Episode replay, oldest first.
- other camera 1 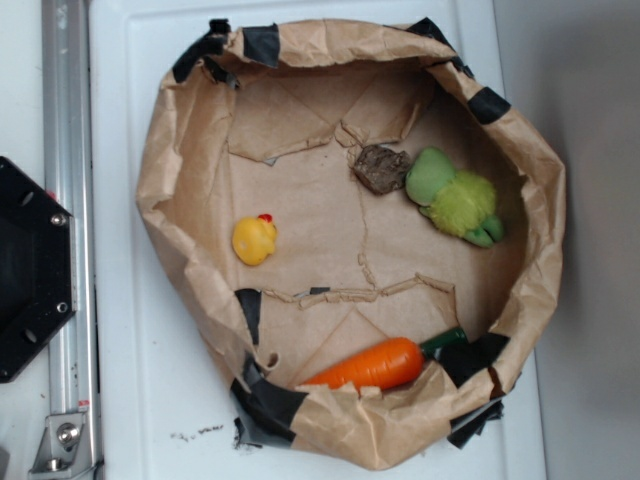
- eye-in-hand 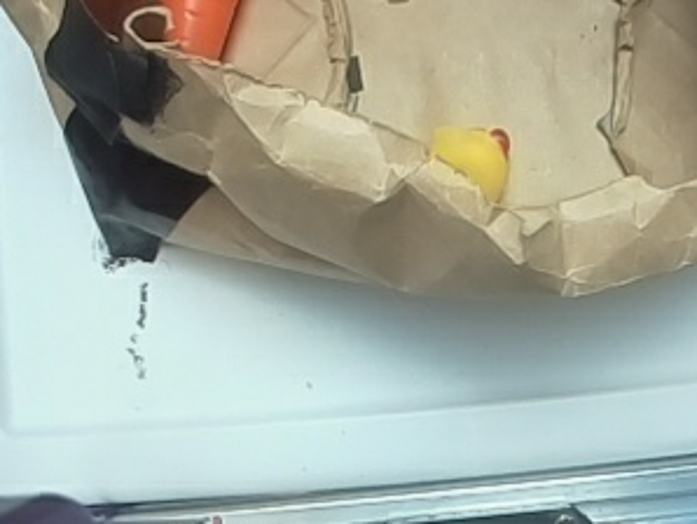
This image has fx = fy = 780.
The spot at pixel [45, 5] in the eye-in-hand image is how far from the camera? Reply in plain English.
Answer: Looks like 215 millimetres.
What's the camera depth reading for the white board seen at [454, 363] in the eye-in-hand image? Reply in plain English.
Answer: That's 292 millimetres.
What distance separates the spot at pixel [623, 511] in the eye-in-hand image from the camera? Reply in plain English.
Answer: Its depth is about 284 millimetres.
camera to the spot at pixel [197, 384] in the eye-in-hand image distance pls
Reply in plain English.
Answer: Roughly 299 millimetres.
